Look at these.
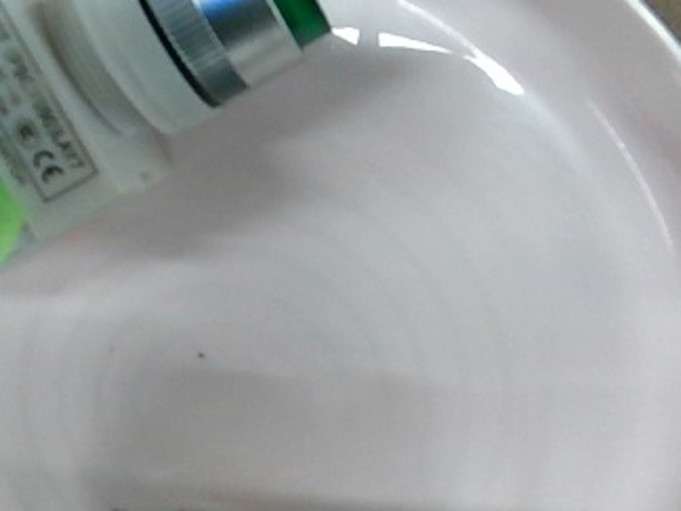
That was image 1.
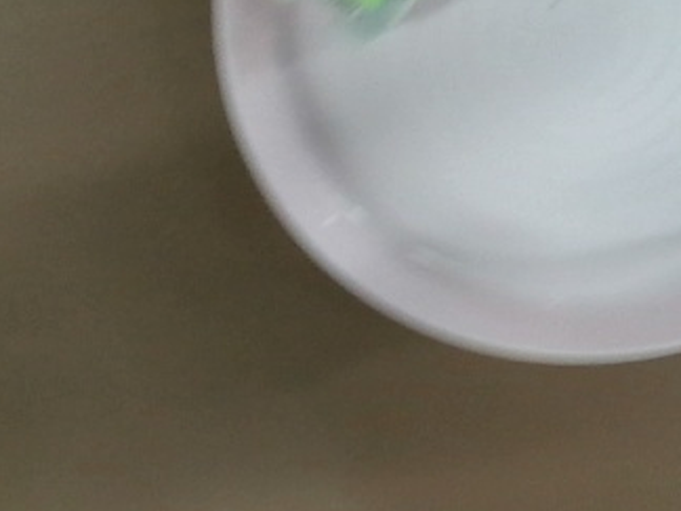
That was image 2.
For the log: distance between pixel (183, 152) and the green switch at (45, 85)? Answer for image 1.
0.032 meters
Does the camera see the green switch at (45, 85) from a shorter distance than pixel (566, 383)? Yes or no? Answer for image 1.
yes
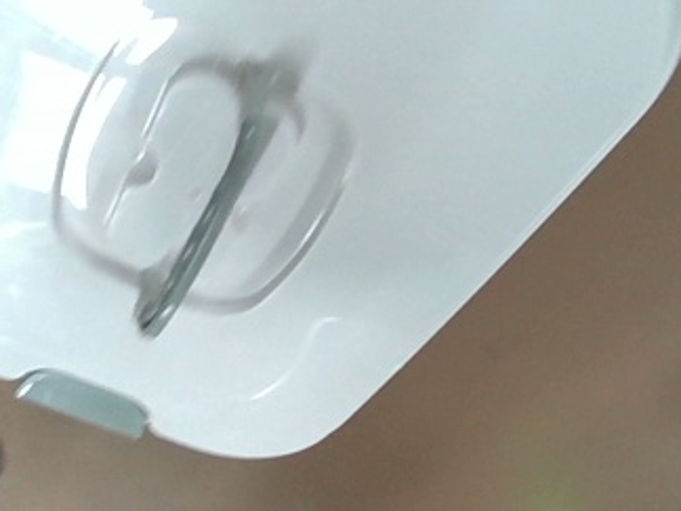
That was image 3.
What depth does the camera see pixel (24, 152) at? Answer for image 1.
0.109 meters
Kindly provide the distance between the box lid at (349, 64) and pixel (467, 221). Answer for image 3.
0.078 meters
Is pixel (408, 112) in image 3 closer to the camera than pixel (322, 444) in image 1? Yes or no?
no
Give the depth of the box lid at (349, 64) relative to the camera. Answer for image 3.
0.264 meters
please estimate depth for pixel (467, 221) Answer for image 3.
0.306 meters
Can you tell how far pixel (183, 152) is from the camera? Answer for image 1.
0.137 meters
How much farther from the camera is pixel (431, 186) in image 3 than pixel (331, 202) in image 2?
0.052 meters
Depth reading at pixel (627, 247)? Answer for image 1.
0.134 meters
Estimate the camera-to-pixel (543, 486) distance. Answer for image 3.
0.699 meters
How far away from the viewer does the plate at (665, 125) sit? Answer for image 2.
0.221 meters
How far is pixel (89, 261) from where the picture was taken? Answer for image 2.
0.286 meters
